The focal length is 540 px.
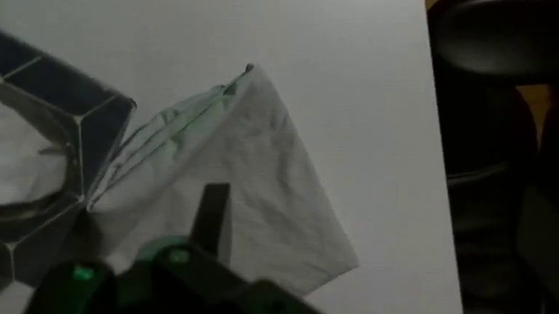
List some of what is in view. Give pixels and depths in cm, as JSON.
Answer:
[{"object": "box", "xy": [99, 125], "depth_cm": 29.0}]

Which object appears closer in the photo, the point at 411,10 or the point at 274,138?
the point at 274,138

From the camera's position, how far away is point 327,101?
45.3cm

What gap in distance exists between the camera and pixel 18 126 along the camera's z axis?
27.8 cm

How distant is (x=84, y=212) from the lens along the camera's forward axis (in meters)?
0.398

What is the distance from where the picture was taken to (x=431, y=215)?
1.611 ft

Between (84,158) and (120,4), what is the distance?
16.3 centimetres

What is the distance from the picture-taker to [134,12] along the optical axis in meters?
0.405

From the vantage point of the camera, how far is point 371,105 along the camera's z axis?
18.26 inches

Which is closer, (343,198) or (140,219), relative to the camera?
(140,219)

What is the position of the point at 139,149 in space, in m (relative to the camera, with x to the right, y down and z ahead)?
(-0.098, -0.005, 0.373)

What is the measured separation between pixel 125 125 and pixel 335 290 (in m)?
0.255

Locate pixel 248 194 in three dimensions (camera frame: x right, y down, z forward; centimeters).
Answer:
(-2.5, 3.0, 42.3)

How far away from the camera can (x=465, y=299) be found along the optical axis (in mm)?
876

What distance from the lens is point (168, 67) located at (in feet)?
1.363

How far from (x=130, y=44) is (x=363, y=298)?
292 mm

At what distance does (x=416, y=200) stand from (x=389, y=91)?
0.101 metres

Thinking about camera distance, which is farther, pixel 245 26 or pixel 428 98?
pixel 428 98
